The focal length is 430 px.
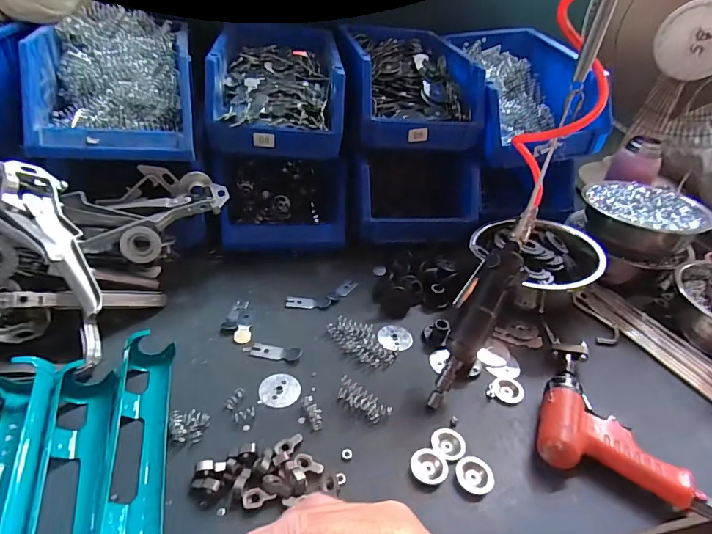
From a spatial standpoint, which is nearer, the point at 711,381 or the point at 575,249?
the point at 711,381

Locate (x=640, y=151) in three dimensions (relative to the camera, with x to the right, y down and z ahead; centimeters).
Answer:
(52.4, -21.2, 79.0)

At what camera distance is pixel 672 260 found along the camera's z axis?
694mm

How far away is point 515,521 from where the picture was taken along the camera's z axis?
403mm

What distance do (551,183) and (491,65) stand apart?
0.260 m

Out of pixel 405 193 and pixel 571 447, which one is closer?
pixel 571 447

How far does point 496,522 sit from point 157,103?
65.7 centimetres

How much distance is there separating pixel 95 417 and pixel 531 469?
456 mm

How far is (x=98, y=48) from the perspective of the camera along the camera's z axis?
0.618 meters

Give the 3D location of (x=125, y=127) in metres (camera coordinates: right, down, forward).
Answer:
(-0.311, -0.189, 0.582)

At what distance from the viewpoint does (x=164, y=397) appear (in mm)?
468

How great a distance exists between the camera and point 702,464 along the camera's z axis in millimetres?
479

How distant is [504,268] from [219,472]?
371mm

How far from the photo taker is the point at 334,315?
0.599 metres

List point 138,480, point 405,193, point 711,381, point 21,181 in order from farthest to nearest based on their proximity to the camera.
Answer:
point 405,193, point 711,381, point 21,181, point 138,480

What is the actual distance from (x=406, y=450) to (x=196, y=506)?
0.684 ft

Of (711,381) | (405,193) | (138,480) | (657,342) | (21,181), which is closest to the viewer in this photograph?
(138,480)

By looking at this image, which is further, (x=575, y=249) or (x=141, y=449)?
(x=575, y=249)

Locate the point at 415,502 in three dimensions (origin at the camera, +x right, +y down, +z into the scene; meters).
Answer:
(0.057, 0.223, 0.409)

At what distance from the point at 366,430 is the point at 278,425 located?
0.095 meters

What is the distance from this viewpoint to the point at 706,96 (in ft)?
3.144

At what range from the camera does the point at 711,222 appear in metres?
0.642

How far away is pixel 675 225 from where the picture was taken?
2.112 feet
